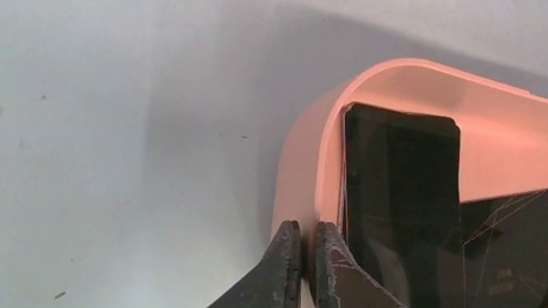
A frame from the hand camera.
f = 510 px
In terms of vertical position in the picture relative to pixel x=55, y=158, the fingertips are further down.
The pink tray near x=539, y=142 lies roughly 0.141 metres from the fingertips.
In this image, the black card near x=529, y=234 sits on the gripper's right.
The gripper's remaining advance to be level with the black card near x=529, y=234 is 0.045 metres.
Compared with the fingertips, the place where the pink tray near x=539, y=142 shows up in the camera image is higher.
